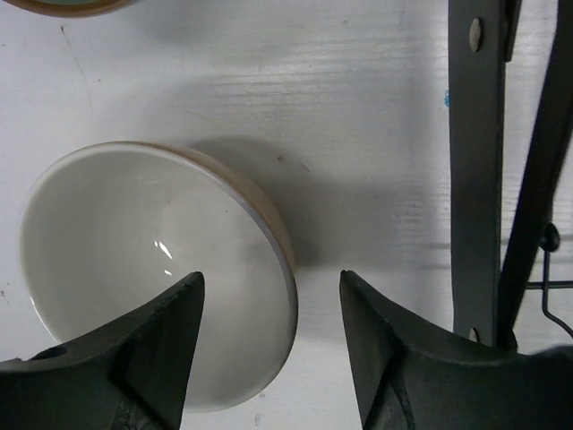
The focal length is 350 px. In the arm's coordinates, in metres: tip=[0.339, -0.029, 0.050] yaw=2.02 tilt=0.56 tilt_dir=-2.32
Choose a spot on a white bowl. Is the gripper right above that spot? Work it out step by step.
White bowl: at (124, 219)
Going straight down, the gripper lands at: (290, 244)
Error right in the picture ≈ -0.082 m
Error up in the picture ≈ 0.014 m
Picture right, in the arm's axes = (cos(yaw), sin(yaw)) = (cos(2.02), sin(2.02)) = (-0.434, 0.901)
Picture up, in the arm's axes = (-sin(yaw), cos(yaw)) = (-0.901, -0.434)
Move = error right × picture right + error up × picture up = -0.082 × (-0.434, 0.901) + 0.014 × (-0.901, -0.434) = (0.023, -0.080) m
New position = tip + move = (0.339, -0.029) + (0.023, -0.080) = (0.362, -0.109) m
Distance to move = √(0.023² + (-0.080)²) = 0.083 m
Lined up (within 0.02 m)? 0.083 ≥ 0.02, so no
